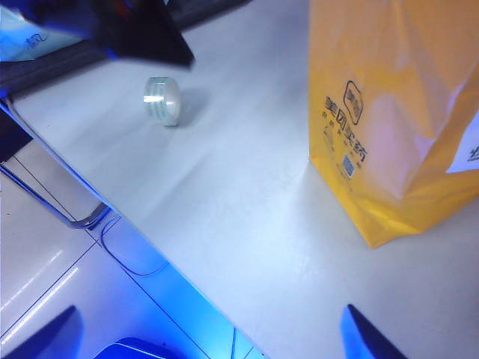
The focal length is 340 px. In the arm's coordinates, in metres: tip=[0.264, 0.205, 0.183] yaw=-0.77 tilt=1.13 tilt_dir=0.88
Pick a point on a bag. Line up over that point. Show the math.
Bag: pixel (394, 66)
Where the gripper would land: below the picture
Offset right in the picture ≈ 0.066 m
Offset up in the picture ≈ 0.092 m
Picture right, in the arm's axes = (cos(yaw), sin(yaw)) = (cos(-0.77), sin(-0.77)) = (0.718, -0.696)
Picture up, in the arm's axes = (-sin(yaw), cos(yaw)) = (0.696, 0.718)
Move = offset right * picture right + offset up * picture up = 0.066 * (0.718, -0.696) + 0.092 * (0.696, 0.718) = (0.111, 0.020) m
New position = tip + move = (0.264, 0.205) + (0.111, 0.020) = (0.375, 0.225) m
Length of the move = sqrt(0.111^2 + 0.020^2) = 0.113 m
Lined up before moving (within 0.02 m)? 0.113 >= 0.02, so no
